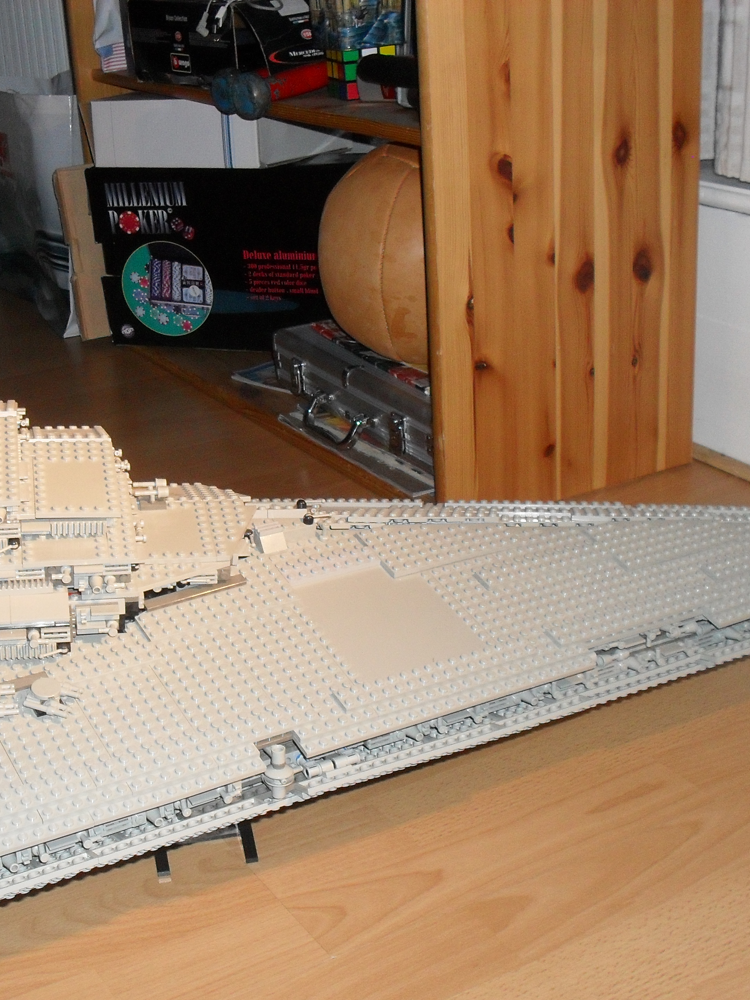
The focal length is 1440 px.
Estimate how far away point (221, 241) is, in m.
1.945
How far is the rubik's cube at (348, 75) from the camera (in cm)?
149.9
